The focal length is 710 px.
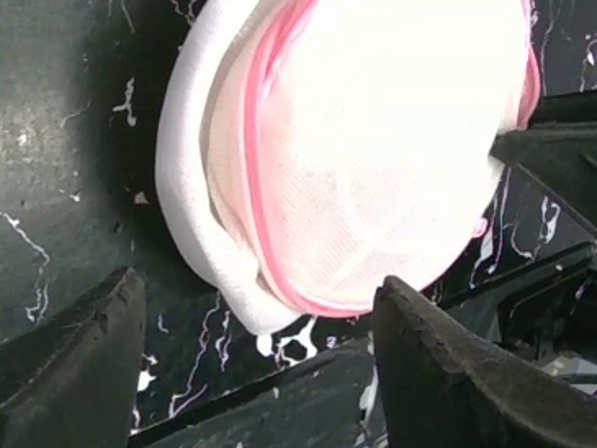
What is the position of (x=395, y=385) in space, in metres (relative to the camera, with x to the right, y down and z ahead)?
(0.016, 0.027, 0.120)

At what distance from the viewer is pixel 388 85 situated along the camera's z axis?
0.797 ft

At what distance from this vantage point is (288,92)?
0.216 metres

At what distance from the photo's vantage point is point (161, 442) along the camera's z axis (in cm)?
29.6

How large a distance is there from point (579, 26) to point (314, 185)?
0.929 feet

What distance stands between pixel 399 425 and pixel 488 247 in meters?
0.335

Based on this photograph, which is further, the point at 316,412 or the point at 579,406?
the point at 316,412

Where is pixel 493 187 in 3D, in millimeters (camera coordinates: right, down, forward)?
(87, -17, 321)

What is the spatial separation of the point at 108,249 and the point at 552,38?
0.302 metres

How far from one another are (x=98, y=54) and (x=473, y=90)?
14.5 centimetres

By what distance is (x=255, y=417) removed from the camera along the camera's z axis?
33.3cm

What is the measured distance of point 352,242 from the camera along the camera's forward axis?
263mm

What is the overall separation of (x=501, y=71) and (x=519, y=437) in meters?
0.245

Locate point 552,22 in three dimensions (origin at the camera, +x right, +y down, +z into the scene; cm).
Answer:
(14.8, -11.8, 41.4)

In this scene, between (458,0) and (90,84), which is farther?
(458,0)

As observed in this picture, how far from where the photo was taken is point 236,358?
30.8 centimetres

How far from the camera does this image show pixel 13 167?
0.698 feet

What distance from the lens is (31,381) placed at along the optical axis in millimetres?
84

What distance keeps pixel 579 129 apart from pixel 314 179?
0.130 m

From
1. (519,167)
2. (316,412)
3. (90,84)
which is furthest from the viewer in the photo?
(316,412)

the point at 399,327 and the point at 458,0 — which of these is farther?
the point at 458,0

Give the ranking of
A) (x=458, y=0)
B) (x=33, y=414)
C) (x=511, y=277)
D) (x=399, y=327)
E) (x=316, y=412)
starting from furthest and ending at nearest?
(x=511, y=277)
(x=316, y=412)
(x=458, y=0)
(x=399, y=327)
(x=33, y=414)

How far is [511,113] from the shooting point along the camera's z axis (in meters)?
0.308
